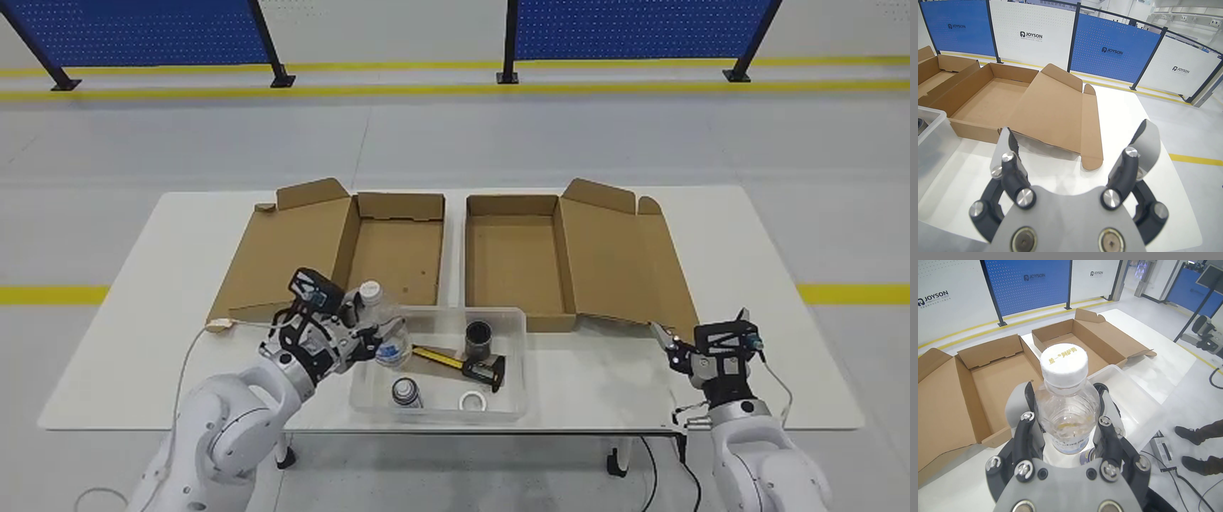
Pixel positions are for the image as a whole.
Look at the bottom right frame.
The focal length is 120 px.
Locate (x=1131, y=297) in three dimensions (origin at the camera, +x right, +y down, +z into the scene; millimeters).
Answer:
(1749, -2499, 3300)

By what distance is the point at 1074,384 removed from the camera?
0.287 feet

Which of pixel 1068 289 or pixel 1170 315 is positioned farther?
pixel 1170 315

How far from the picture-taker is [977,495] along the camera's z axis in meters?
0.211

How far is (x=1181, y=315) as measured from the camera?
119.85 inches

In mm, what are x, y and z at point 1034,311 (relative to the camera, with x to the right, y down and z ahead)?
(-726, -1513, 2355)

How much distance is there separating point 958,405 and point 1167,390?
668mm

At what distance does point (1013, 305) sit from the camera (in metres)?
1.999

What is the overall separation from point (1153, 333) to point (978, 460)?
3.171 ft

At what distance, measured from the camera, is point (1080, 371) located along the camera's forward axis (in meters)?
0.081

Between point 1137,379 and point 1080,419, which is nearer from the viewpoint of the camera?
point 1080,419

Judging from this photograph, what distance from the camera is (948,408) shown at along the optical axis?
0.842 feet

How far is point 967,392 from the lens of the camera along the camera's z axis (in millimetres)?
295

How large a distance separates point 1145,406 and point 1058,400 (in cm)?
31.0

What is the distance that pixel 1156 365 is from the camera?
1.715ft

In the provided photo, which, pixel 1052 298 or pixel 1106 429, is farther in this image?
pixel 1052 298

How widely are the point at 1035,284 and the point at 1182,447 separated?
3006 mm

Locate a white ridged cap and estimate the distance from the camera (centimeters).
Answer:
(1064, 364), 8.1 centimeters
